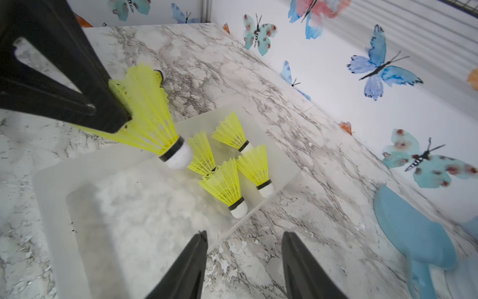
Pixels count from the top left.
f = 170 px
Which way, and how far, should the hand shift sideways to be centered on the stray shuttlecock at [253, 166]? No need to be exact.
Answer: 0.02 metres to the right to line up with the stray shuttlecock at [253, 166].
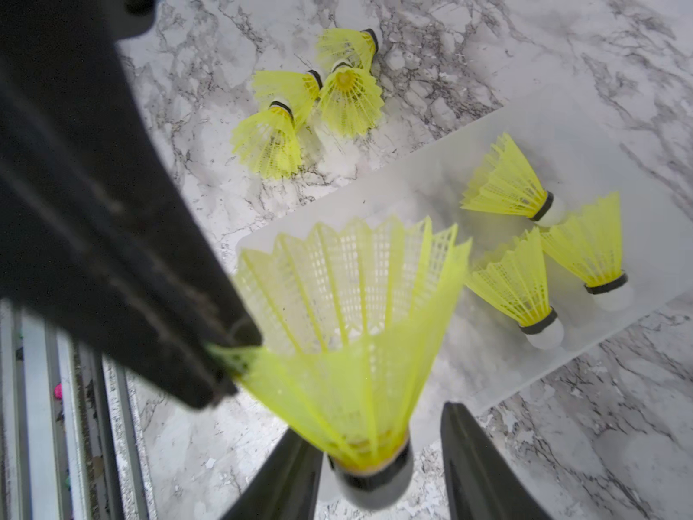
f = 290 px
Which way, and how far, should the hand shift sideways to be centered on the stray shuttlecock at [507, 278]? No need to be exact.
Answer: 0.09 metres to the right to line up with the stray shuttlecock at [507, 278].
